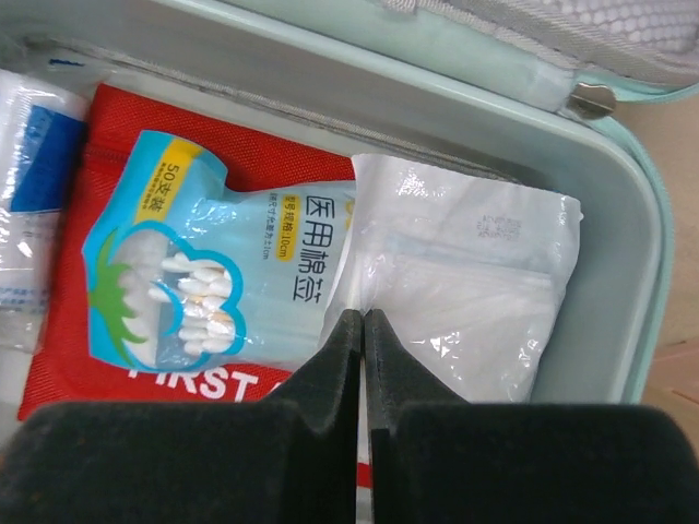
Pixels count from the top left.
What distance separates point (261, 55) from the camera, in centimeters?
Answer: about 15 centimeters
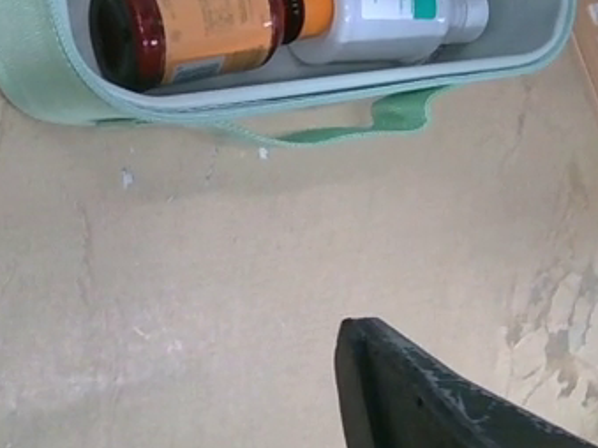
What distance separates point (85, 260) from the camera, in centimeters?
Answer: about 31 centimeters
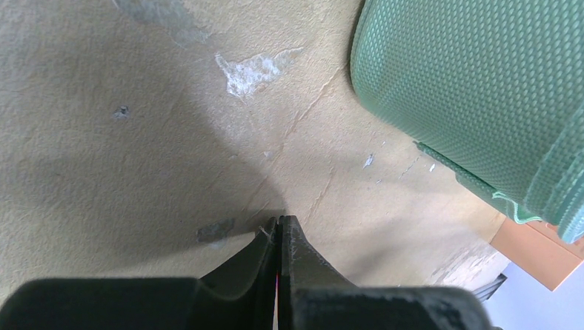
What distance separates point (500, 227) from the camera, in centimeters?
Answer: about 43 centimeters
